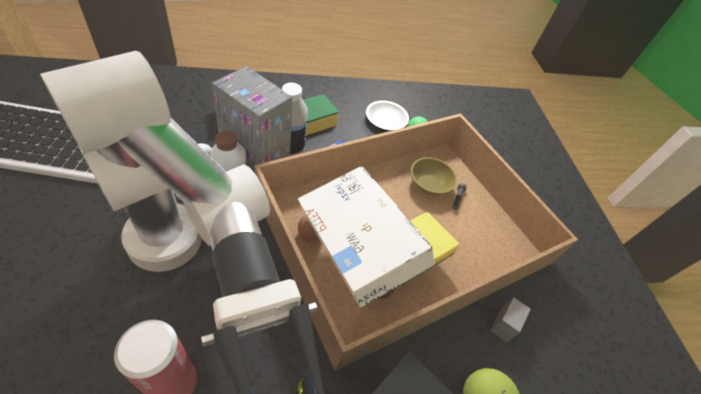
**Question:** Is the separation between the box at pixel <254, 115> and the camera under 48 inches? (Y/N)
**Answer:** Y

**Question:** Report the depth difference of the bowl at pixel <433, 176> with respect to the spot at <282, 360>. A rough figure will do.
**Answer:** roughly 9 inches

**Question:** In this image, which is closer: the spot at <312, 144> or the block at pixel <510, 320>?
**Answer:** the block at pixel <510, 320>

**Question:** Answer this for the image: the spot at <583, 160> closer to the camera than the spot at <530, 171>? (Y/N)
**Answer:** N

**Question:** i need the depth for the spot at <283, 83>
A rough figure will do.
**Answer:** roughly 33 inches

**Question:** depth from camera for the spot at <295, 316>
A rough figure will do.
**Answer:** roughly 16 inches

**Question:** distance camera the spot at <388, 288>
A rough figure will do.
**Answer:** roughly 18 inches

